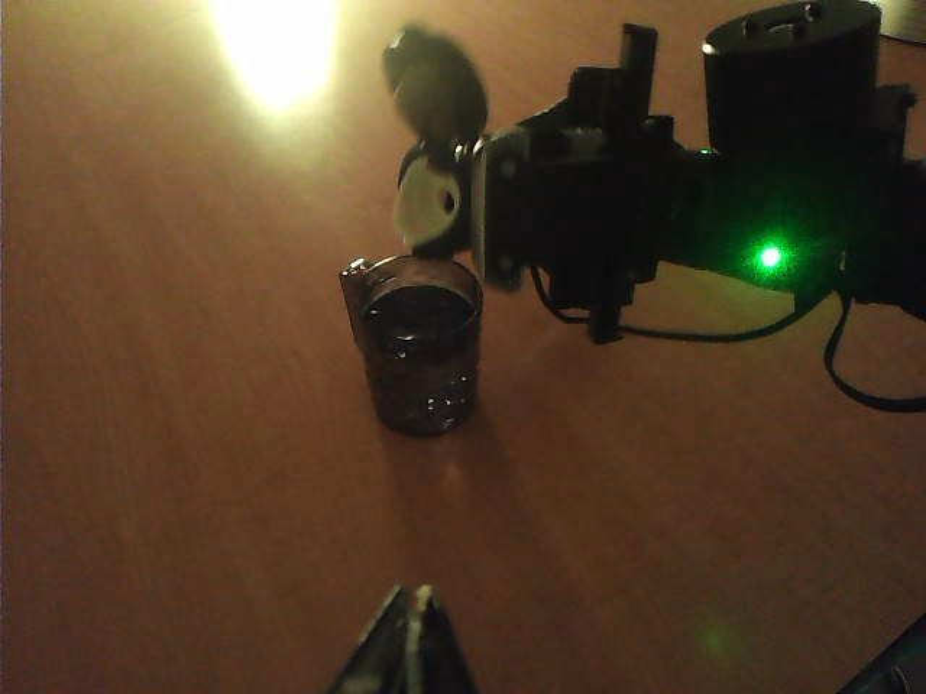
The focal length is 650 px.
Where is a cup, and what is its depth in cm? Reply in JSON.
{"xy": [421, 346], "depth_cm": 38.0}
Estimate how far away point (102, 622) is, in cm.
36.5
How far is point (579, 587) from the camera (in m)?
0.379
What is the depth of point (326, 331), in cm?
51.4
